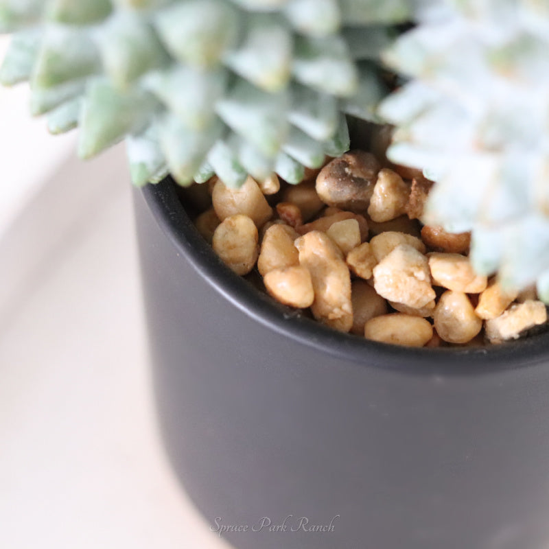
How wide is the small gray stone at (348, 181), for grasping purposes? No need to be exact.
=> 12 mm
What's the physical length of the tan pebble at (327, 280)? No need to be exact.
=> 17 mm
Please estimate how far the pale green succulent leaf at (189, 92) lies from the tan pebble at (327, 280). No need to be exact.
=> 53 mm
depth of the pale green succulent leaf at (189, 92)
No need to be exact.
=> 156 mm
